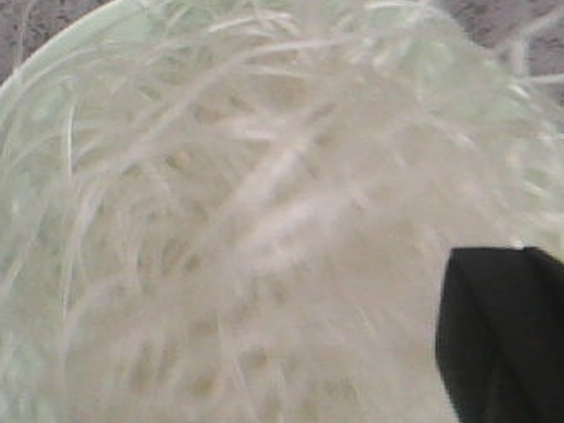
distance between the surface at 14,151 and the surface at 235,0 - 2.9 in.
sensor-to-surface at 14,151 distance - 8.5 in.
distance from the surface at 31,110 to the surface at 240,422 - 3.8 in.
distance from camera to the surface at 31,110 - 8.5 in.
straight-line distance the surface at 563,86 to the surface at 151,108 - 5.1 in.
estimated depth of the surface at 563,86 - 10.5 in.
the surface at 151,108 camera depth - 8.7 in.
